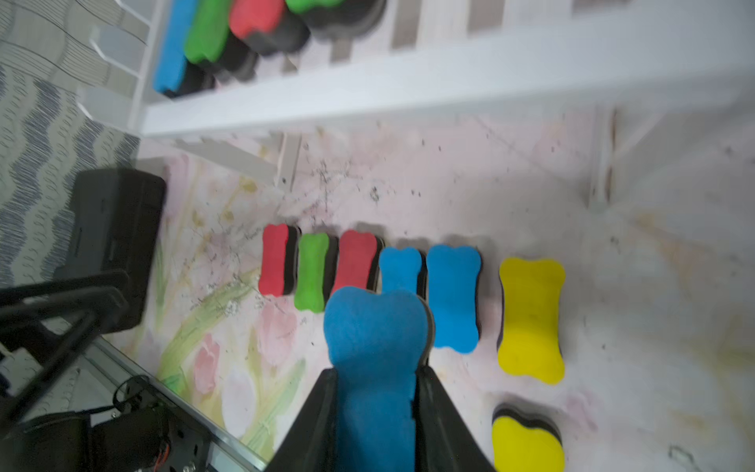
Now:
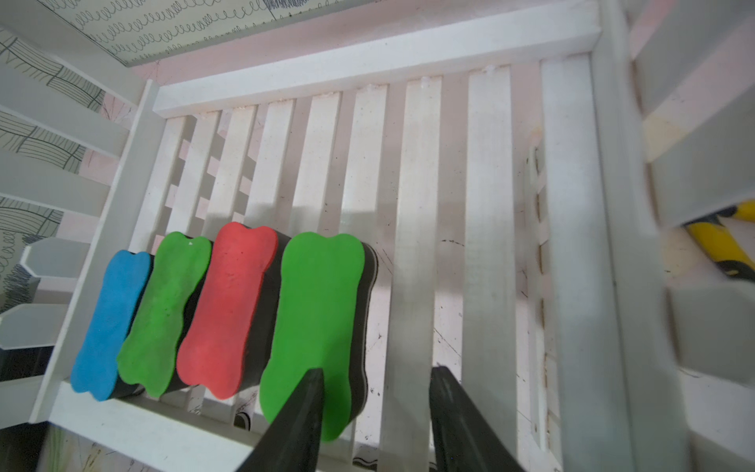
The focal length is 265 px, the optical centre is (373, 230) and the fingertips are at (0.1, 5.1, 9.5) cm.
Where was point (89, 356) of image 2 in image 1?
[164, 62]
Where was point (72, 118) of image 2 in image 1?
out of view
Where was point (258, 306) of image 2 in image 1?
out of view
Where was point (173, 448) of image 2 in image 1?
[229, 105]
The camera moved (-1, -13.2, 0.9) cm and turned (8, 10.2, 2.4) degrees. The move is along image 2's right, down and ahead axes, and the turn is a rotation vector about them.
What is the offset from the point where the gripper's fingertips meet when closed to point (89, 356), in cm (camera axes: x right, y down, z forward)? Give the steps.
In image 1: (164, 62)
Lens distortion: small
Corrected for the turn = (164, 62) rotated by (-8, -10.2, -2.4) degrees = (89, 97)
Shift in y = 97 - 356 = -259 px
Pixels from centre = 97 - 230 = -133 px
Depth = (focal length * move down - pixels from centre * move ahead) / shift = (265 * (-13.2) - (-133) * 0.9) / (-259) = (-3498 - (-119.7)) / (-259) = -3378.3 / (-259) = 13.0 cm
Right of the camera ~ -14.0 cm
Down from the camera ~ 5.8 cm
From the fingertips = (right, down, depth) - fingertips = (-14.0, 5.8, 13.0) - (0.1, 5.1, 9.5) = (-14.1, 0.7, 3.5) cm
If I closed now, would that point be between the fingertips? no
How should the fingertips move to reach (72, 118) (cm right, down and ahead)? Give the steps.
In image 1: out of view, so can't triangulate
Depth ~ 15.9 cm
Right of the camera ~ -18.2 cm
Down from the camera ~ -6.3 cm
From the fingertips = (right, down, depth) - fingertips = (-18.2, -6.3, 15.9) - (0.1, 5.1, 9.5) = (-18.3, -11.4, 6.4) cm
If I closed now, would that point be between the fingertips? no
